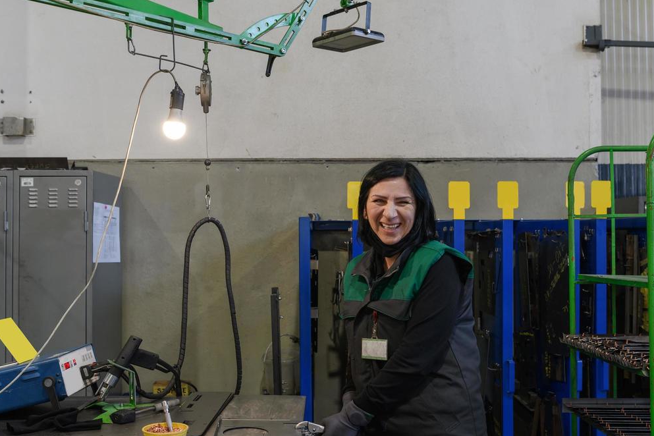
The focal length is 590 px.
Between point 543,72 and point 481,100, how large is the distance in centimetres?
42

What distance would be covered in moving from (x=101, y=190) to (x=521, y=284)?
232cm

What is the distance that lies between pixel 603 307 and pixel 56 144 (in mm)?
3169

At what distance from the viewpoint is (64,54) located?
11.8 feet

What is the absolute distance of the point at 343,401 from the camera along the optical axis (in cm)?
204

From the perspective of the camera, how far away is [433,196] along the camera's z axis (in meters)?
3.54

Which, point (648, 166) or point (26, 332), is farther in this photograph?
point (26, 332)

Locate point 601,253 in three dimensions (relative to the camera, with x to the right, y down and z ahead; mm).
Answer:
(1341, 178, 2889)

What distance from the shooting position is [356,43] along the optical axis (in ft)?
7.08

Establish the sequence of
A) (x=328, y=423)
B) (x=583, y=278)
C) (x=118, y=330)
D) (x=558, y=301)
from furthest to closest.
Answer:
1. (x=118, y=330)
2. (x=558, y=301)
3. (x=583, y=278)
4. (x=328, y=423)

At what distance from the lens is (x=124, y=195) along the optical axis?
3.50 metres

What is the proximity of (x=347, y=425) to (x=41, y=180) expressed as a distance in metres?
2.19

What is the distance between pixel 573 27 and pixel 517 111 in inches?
24.6

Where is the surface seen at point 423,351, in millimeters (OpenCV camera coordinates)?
(280, 390, 1703)

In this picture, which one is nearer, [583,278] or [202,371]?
[583,278]

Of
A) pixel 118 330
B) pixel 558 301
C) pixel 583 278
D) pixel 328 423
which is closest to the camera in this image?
pixel 328 423

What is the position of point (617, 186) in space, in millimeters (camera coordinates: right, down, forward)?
(2068, -224, 4241)

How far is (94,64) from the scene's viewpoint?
3.58 m

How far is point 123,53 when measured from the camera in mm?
3581

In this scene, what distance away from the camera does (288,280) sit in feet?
11.5

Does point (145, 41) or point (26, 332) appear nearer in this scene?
point (26, 332)

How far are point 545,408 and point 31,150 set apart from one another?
128 inches

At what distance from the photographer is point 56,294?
3.03 m
